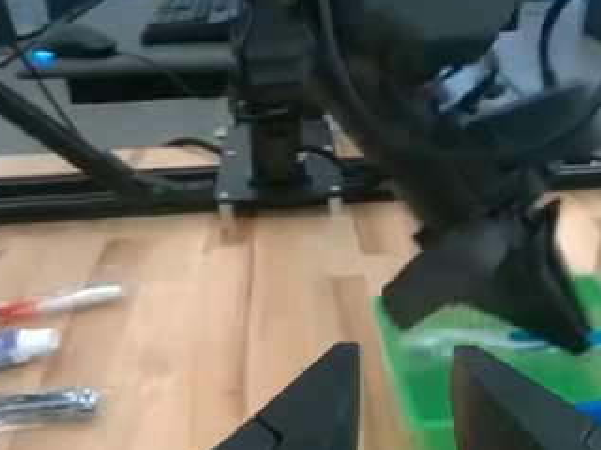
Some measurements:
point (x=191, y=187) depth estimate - 0.629 m
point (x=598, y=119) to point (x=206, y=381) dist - 0.282 m
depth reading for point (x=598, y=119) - 0.269 m
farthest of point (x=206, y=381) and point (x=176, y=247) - point (x=176, y=247)
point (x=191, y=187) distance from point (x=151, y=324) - 0.201 m
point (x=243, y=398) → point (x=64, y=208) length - 0.324 m
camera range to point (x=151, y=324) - 0.461 m
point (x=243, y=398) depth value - 0.388 m
